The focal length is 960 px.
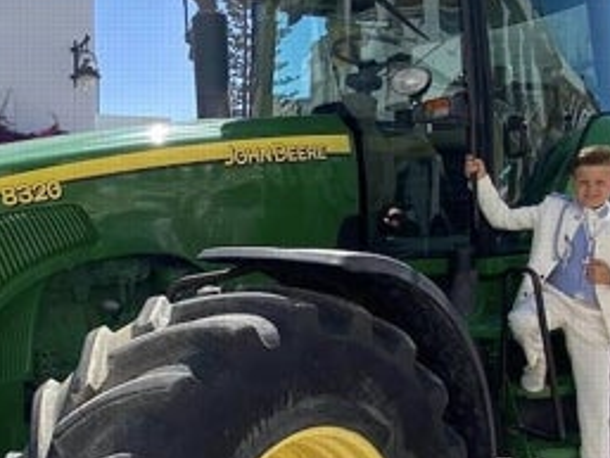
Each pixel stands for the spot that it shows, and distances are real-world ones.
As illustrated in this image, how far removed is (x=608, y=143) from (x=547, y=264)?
84cm

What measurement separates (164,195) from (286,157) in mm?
523

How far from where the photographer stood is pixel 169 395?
2160mm

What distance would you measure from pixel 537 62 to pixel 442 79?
0.56 m

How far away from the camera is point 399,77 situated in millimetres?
3564

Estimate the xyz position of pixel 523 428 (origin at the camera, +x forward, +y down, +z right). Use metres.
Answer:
(3.57, 0.70, 0.76)

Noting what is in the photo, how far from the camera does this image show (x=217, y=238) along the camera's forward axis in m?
3.17

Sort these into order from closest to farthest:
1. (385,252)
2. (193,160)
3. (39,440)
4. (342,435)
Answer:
(39,440) < (342,435) < (193,160) < (385,252)

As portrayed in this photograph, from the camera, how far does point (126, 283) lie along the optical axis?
3043 millimetres

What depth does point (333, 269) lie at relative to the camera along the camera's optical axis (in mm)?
2732

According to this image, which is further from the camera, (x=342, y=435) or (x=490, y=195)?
(x=490, y=195)

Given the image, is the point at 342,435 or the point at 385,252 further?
the point at 385,252

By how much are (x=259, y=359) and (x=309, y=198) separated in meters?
1.21

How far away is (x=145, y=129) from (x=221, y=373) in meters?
1.27

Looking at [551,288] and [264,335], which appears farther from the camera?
[551,288]

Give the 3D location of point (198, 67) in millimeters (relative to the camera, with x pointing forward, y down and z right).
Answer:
(4573, -769, -509)

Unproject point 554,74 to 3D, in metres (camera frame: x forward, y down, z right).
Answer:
(4.21, -0.64, 1.01)

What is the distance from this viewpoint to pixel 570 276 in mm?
3513

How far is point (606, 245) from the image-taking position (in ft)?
11.3

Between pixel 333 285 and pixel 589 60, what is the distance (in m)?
2.08

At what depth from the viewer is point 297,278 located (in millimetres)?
2824

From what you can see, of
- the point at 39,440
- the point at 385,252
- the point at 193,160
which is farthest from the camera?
the point at 385,252

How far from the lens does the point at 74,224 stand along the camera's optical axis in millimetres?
2849
